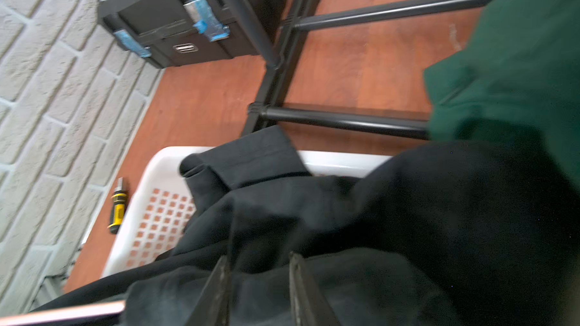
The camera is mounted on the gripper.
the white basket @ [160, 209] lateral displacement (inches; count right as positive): -5.4
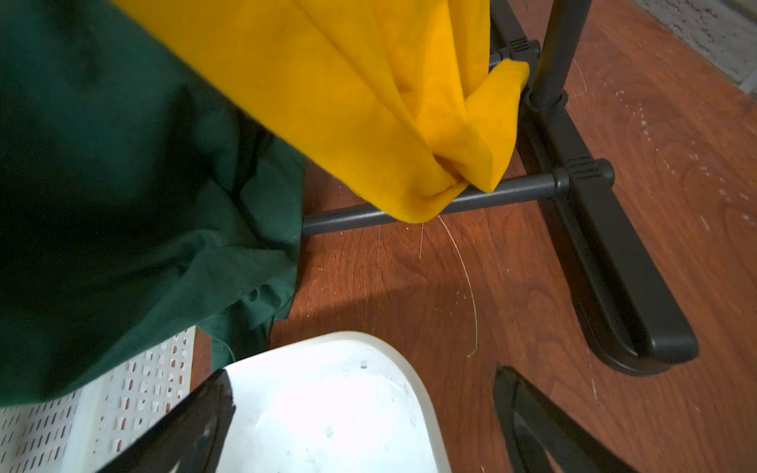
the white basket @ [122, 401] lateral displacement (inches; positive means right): -6.2
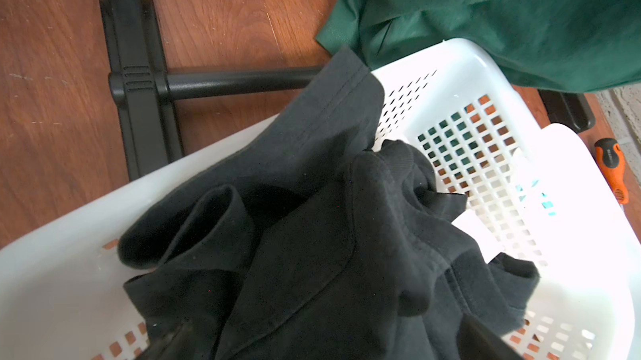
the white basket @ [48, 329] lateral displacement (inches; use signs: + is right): -4.5
